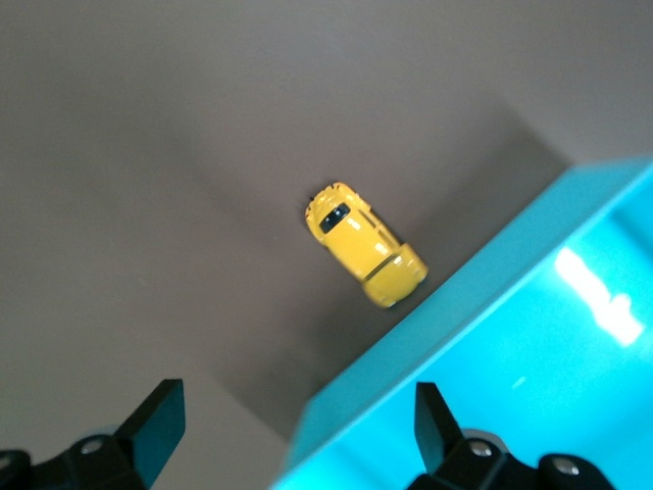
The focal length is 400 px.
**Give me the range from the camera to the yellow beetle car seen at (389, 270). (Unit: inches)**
11.6 inches

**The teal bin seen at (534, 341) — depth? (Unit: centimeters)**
32.9 centimeters

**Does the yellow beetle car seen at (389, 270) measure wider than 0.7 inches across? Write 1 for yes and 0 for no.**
1

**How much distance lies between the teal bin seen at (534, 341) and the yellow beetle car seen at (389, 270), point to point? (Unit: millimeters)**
145 millimeters

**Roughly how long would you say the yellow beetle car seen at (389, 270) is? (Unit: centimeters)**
10.5 centimeters

